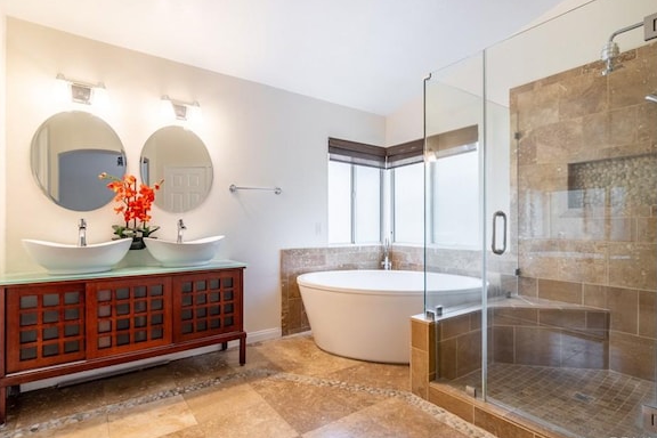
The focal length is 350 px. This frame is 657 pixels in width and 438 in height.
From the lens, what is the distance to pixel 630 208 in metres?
2.37

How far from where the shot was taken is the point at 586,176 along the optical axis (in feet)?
8.55

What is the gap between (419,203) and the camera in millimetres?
3896

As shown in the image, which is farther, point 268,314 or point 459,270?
point 268,314

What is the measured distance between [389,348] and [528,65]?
8.10ft

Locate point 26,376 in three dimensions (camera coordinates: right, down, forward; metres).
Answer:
(-1.60, 0.84, 1.87)

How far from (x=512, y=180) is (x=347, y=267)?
5.86ft

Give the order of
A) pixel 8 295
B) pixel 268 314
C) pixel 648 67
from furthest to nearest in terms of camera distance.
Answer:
pixel 268 314 → pixel 648 67 → pixel 8 295

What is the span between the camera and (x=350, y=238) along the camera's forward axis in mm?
4065

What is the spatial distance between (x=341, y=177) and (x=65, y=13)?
2.71m

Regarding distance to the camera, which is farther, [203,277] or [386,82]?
[386,82]

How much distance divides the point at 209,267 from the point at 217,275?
0.09m

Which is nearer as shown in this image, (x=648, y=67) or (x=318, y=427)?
(x=318, y=427)

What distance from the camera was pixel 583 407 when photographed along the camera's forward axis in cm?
195

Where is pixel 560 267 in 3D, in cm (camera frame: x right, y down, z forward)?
(183, 38, 274)

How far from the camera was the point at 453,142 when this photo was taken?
9.70 feet

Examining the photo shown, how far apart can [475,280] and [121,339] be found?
2390mm

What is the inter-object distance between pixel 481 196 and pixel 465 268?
1.86 feet

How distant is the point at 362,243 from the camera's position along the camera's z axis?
4.03 metres

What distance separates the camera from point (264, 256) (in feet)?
10.5

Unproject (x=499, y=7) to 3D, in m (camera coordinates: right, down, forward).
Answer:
(1.31, -1.63, 2.62)

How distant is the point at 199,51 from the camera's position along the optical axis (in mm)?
2664

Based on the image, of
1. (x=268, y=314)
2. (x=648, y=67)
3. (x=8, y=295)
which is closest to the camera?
(x=8, y=295)
